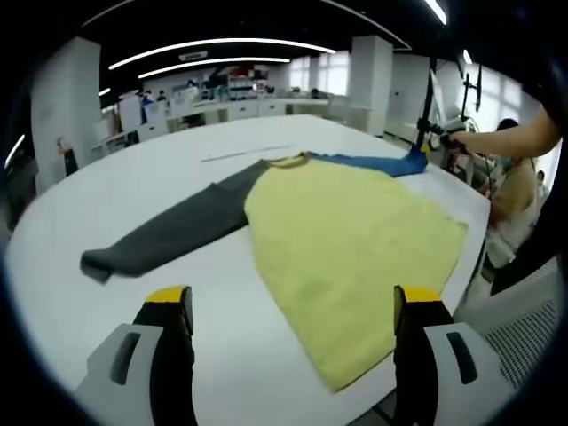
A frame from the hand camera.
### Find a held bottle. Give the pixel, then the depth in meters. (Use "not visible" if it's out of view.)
not visible

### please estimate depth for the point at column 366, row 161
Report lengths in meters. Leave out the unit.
0.476

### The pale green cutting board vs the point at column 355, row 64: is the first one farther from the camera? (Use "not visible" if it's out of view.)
not visible

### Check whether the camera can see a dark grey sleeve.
yes

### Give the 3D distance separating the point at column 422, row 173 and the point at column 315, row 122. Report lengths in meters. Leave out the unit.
0.672

